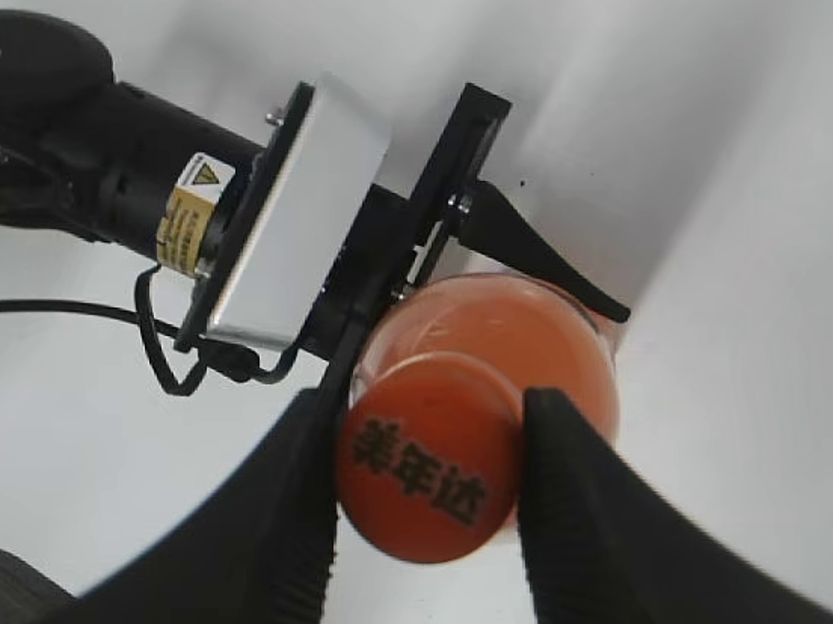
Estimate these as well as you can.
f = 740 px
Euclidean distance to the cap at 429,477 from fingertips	1.2cm
